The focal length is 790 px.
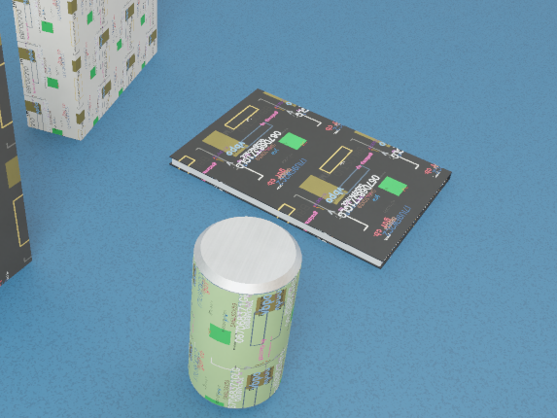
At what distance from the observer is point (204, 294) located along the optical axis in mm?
469

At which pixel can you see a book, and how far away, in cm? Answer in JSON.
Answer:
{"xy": [315, 175], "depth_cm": 71.6}

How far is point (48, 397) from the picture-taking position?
0.525m

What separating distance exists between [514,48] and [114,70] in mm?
492

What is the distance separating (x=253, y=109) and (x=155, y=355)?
311 millimetres

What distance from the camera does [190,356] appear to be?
53.0cm

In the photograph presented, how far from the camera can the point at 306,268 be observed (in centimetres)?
64.0

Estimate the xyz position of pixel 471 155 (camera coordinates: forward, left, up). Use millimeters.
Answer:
(782, -192, 54)

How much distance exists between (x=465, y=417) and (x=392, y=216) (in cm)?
19.6

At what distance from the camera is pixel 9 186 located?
55.1 centimetres

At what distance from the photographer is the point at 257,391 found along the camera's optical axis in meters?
0.521

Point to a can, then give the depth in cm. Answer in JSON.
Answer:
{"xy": [241, 310], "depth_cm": 46.3}

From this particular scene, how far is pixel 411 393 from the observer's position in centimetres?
55.9

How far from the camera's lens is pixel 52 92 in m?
0.707

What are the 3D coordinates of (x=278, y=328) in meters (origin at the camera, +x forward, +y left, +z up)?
(0.487, 0.000, -0.074)

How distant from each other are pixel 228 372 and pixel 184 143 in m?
0.302
